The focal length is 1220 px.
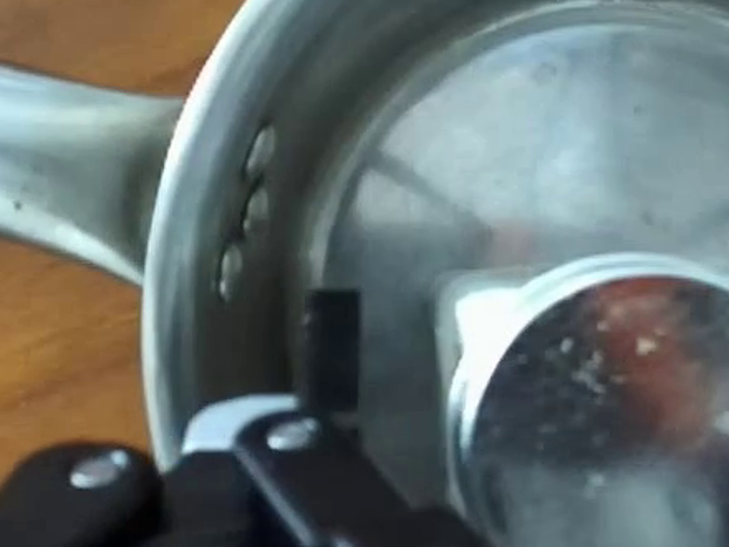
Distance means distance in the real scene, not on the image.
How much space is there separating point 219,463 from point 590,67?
0.140 metres

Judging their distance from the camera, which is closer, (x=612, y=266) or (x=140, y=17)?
(x=612, y=266)

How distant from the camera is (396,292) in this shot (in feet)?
0.796

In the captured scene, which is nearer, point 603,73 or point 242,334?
point 242,334

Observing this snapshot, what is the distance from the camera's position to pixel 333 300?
0.514 ft

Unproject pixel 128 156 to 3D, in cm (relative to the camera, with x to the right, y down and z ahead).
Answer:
(-3.4, -1.7, 17.3)

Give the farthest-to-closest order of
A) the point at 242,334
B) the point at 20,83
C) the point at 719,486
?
the point at 242,334 → the point at 20,83 → the point at 719,486

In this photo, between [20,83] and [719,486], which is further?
[20,83]

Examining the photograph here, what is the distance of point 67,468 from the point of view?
0.115 m

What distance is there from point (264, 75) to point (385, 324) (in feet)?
0.267

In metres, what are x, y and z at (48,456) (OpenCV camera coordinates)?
(-0.030, 0.018, 0.118)

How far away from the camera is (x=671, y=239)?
0.792 feet

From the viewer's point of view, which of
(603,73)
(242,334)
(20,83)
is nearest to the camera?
(20,83)

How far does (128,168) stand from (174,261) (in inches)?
0.62

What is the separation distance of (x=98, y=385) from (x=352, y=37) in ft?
0.316

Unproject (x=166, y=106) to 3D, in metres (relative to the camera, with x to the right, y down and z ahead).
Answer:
(-0.029, -0.024, 0.175)

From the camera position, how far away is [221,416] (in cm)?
13.7

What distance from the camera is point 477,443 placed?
13.9 cm

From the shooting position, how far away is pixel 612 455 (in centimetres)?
13.9

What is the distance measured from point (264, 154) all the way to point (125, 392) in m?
0.081

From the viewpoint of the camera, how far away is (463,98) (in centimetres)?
23.8

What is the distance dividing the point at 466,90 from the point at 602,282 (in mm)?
106

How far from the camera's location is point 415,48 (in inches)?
9.07
